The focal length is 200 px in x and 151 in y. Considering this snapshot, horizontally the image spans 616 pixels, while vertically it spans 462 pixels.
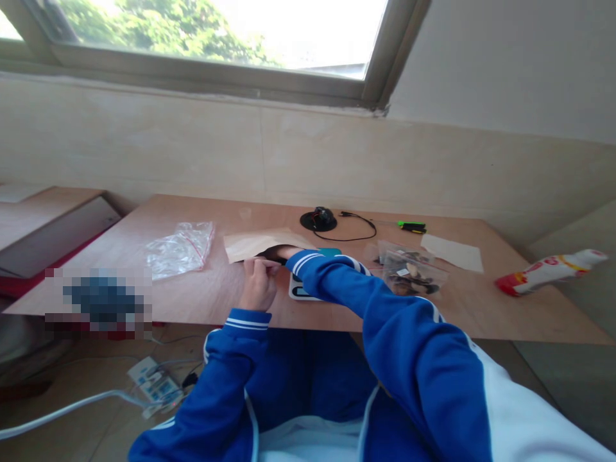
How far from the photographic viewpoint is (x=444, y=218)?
2.536 ft

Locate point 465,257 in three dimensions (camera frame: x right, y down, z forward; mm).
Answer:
(474, 106, 613)

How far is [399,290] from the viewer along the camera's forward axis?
473 millimetres

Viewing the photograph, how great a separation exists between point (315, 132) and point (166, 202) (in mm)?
586

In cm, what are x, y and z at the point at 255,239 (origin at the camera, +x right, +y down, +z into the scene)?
(-10.6, 2.4, 41.0)

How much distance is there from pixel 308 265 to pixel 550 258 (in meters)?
0.53

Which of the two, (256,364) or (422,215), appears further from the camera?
(422,215)

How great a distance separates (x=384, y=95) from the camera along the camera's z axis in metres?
0.47

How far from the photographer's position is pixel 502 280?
0.51 m

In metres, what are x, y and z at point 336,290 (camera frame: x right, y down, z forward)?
(0.039, 0.111, 0.282)

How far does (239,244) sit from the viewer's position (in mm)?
407

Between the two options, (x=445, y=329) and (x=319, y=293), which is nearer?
(x=445, y=329)

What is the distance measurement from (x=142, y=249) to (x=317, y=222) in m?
0.48

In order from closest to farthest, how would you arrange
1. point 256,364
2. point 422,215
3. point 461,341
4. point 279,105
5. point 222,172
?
1. point 461,341
2. point 256,364
3. point 279,105
4. point 222,172
5. point 422,215

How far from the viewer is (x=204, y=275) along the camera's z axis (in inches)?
18.85

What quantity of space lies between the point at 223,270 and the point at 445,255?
24.58 inches

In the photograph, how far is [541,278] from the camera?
434 mm

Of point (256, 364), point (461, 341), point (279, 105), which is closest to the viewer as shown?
point (461, 341)

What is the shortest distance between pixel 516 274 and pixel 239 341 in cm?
63.0

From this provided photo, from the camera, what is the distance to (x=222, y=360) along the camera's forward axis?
0.882 feet

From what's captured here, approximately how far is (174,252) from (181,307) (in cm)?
18.5

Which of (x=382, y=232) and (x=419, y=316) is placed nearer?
(x=419, y=316)

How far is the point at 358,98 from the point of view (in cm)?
48.2
